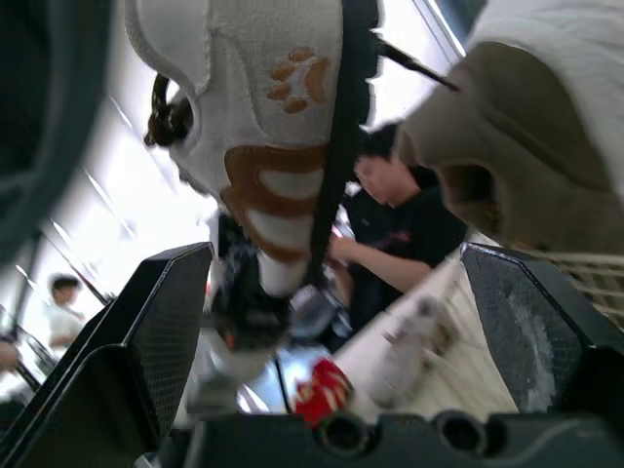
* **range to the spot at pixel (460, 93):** 7.6 inches.
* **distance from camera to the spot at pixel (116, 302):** 2.7 inches.
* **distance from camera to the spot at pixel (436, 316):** 20.1 inches.
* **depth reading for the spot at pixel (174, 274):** 3.1 inches.
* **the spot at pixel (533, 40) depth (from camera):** 6.8 inches.
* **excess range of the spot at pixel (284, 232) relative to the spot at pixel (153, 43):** 1.5 inches.
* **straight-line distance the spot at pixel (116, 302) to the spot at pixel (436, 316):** 19.5 inches.
